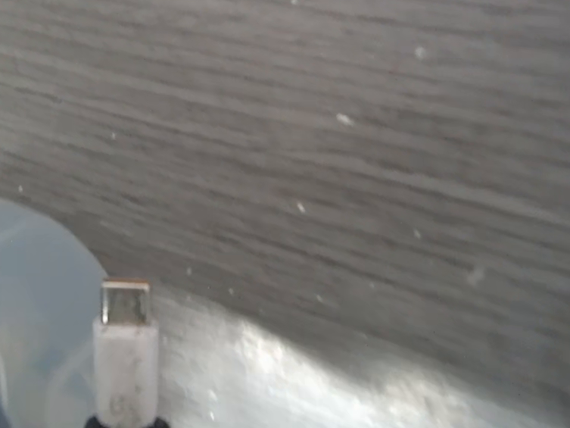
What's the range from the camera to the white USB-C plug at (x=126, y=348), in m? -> Maybe 0.079 m.
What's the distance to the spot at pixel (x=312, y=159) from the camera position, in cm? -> Maybe 10.9 cm.
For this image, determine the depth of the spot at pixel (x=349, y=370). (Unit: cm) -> Depth: 12.0 cm.
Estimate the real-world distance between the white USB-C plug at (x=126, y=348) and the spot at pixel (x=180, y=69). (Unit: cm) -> Estimated: 5.8 cm.
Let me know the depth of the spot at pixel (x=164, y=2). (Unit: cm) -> It's roughly 10.5 cm from the lens.
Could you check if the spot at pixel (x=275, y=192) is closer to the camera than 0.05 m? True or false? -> false
